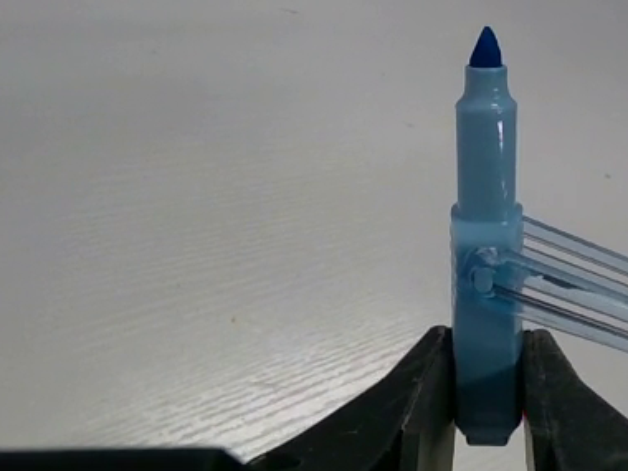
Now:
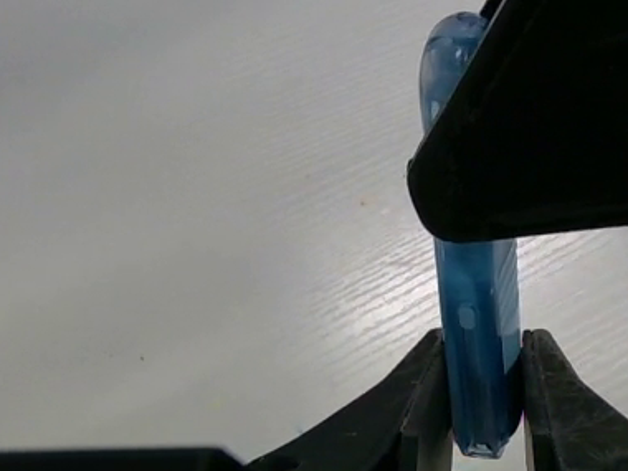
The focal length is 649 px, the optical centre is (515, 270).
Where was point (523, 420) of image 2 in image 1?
on the gripper
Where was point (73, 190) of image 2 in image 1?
out of view
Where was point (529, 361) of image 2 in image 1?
on the gripper
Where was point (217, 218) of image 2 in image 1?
[65, 315]
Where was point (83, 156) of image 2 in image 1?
out of view
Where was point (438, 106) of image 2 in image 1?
moved
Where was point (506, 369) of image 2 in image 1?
on the gripper
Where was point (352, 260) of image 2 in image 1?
[214, 376]
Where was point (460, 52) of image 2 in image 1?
moved
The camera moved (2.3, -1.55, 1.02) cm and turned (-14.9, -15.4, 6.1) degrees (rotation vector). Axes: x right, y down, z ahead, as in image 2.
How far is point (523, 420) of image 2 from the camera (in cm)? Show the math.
Match in image 1: it moves with the camera, so can't triangulate
Depth ≈ 9.1 cm
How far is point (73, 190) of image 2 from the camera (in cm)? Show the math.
Match in image 1: out of view, so can't triangulate
Depth ≈ 26.4 cm
